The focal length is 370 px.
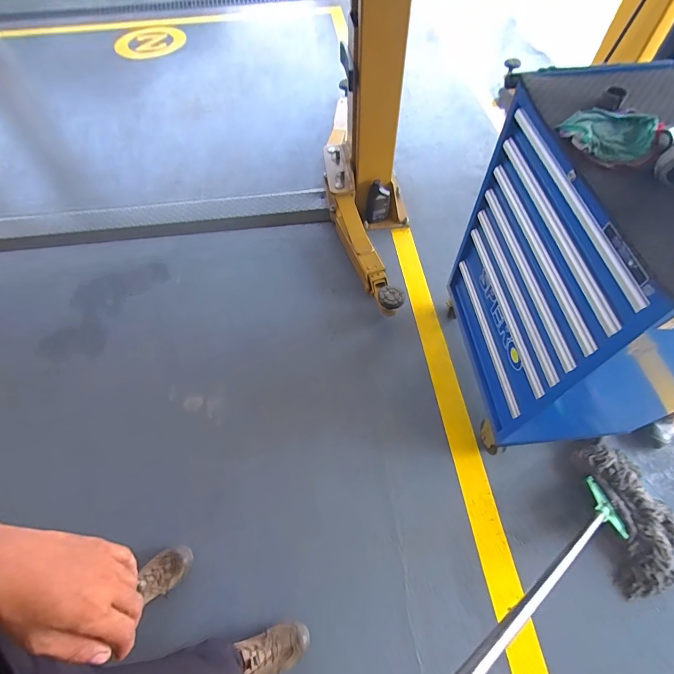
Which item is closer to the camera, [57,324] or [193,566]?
[193,566]

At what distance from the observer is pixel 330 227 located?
6.565 feet

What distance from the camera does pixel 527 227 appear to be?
101.3 centimetres

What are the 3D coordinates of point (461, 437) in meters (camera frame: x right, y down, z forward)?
(0.461, 0.370, 1.379)

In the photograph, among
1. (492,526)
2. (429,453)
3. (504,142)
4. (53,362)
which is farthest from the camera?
(53,362)

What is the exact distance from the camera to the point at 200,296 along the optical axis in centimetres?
181.4

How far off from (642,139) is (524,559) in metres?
1.216

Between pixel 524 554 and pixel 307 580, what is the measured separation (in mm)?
720

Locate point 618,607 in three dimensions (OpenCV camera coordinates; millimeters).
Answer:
(853, 820, 1130)

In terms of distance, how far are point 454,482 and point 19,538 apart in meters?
1.267

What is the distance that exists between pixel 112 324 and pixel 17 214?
98.5cm

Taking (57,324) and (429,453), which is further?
(57,324)

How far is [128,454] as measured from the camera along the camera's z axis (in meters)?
1.535

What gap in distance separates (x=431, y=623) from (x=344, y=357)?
942 mm

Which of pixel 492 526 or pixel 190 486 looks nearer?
pixel 492 526

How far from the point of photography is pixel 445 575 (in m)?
1.193

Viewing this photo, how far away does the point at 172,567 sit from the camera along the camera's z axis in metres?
1.166

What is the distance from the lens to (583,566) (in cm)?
119.2

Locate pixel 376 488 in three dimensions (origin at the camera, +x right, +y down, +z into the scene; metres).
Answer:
(0.147, 0.557, 1.377)

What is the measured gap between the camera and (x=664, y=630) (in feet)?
3.560

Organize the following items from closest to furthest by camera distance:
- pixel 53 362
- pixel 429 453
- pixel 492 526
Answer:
pixel 492 526 → pixel 429 453 → pixel 53 362

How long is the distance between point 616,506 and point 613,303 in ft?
3.050

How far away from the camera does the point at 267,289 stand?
1.844 meters
